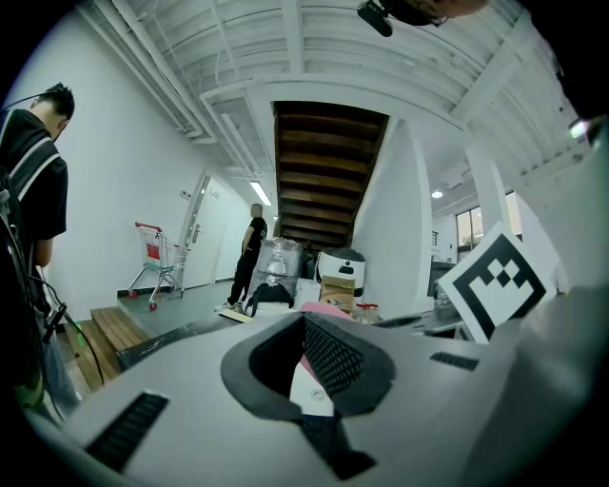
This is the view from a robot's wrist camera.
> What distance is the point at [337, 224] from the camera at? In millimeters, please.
2481 millimeters.
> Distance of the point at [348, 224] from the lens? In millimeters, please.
2368 millimeters.
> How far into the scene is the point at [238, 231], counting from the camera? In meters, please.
3.498 meters.
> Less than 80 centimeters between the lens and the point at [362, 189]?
No.
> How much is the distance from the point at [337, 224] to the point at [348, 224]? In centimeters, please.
20.7 centimeters.
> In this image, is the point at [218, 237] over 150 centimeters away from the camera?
Yes.
